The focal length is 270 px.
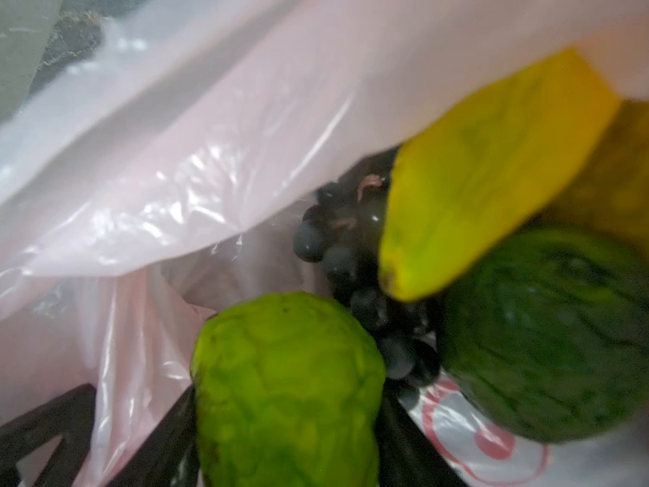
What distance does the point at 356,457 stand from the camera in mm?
75

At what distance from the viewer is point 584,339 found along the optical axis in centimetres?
8.0

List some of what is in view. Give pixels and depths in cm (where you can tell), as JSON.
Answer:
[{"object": "dark green avocado", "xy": [550, 337], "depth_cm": 8.2}, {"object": "banana", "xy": [478, 177]}]

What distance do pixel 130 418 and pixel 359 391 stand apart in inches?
3.64

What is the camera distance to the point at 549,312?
8.2cm

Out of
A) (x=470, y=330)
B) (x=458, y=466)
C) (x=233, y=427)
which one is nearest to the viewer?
(x=233, y=427)

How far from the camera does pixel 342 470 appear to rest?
7.2 centimetres

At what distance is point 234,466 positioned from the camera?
6.9 centimetres

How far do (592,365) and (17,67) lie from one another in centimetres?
48.7

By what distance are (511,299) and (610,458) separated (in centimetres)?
10.1

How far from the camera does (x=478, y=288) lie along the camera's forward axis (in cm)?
9.5

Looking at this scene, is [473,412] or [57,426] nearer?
[57,426]

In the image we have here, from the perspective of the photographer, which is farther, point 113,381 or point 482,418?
point 482,418

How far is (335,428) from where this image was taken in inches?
2.93

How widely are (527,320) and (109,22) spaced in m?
0.320

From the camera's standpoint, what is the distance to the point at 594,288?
8.0 centimetres

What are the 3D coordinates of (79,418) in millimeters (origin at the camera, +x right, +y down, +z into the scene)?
(-90, 60, 90)

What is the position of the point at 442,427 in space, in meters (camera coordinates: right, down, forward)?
(0.056, 0.083, 0.140)
